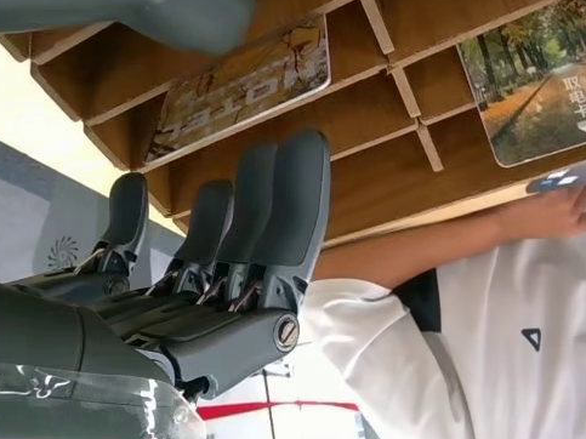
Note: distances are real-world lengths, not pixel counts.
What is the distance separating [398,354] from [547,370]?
16.2 centimetres

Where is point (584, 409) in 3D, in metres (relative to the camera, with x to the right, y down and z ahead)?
(0.311, 0.204, 0.593)

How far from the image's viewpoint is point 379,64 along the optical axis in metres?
0.14

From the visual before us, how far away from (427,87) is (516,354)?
0.54m

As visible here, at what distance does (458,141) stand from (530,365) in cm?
51.9

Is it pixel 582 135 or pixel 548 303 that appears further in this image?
pixel 548 303

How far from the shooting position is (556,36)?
0.14 m

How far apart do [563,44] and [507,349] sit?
1.761 feet

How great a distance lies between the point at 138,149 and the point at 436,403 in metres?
0.53

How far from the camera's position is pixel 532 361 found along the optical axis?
1.996ft

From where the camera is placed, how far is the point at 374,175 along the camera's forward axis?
181 mm

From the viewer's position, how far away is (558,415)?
0.59 metres

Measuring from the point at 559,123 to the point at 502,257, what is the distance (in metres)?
0.54

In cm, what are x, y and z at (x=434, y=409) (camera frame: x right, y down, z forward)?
(15.5, 21.0, 59.7)

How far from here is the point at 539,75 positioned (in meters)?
0.14

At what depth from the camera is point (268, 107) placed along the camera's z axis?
0.369ft

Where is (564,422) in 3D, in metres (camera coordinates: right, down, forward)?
(0.289, 0.218, 0.591)

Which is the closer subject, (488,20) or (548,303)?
(488,20)

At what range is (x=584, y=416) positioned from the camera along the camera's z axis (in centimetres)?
59.2

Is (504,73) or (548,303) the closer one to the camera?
(504,73)

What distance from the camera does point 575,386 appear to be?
598 millimetres
